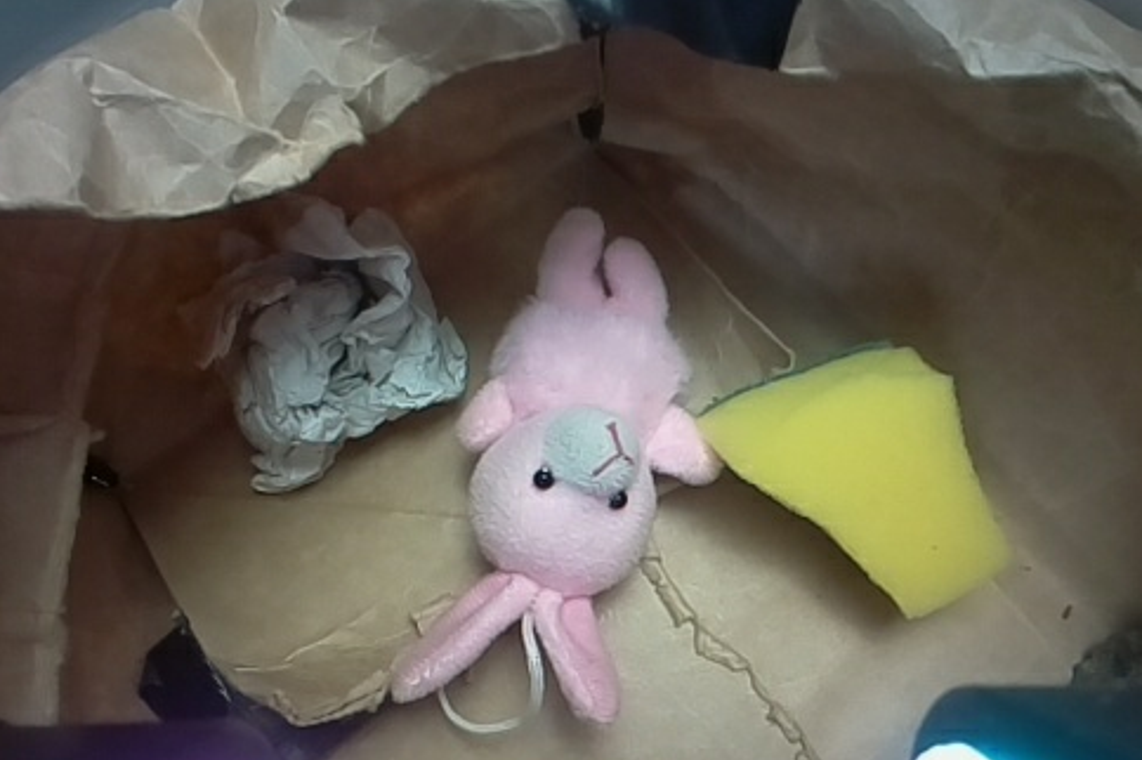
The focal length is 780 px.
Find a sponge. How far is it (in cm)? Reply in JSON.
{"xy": [850, 442], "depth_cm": 15.2}
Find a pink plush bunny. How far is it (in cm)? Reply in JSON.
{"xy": [572, 418], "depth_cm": 14.7}
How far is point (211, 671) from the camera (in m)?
0.17
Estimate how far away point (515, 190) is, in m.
0.20
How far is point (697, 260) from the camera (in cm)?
19.8
